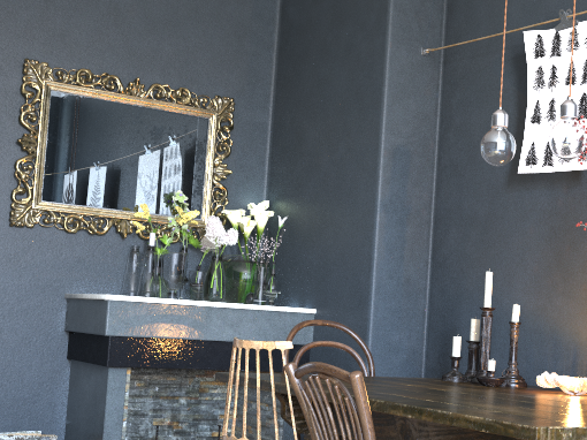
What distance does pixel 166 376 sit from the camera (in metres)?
5.06

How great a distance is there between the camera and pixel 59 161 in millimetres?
4907

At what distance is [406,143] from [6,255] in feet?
6.17

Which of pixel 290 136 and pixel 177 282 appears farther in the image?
pixel 290 136

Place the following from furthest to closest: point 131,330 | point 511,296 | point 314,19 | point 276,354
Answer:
point 314,19 → point 276,354 → point 131,330 → point 511,296

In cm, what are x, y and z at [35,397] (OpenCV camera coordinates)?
(-118, 82, 481)

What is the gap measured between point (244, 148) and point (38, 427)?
5.60ft

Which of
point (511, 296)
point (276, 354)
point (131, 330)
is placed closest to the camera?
point (511, 296)

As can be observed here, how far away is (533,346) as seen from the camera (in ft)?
12.7

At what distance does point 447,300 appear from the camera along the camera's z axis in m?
4.41

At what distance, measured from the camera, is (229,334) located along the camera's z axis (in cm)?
462

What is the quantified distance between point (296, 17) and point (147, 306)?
1784 mm

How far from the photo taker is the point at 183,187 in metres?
5.18

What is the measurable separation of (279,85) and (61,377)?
183cm

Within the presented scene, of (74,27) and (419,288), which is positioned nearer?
(419,288)

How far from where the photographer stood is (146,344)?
4460 mm

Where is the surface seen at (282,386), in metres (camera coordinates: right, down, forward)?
(-0.03, 0.49, 2.99)

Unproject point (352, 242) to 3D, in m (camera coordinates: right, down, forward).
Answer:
(0.27, 0.10, 4.59)

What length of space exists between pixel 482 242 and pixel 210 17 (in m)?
1.98

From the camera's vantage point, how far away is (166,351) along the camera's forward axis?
14.8ft

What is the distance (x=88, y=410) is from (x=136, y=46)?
1773 mm

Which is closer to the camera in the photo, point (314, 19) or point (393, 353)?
point (393, 353)

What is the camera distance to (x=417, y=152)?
14.9 ft
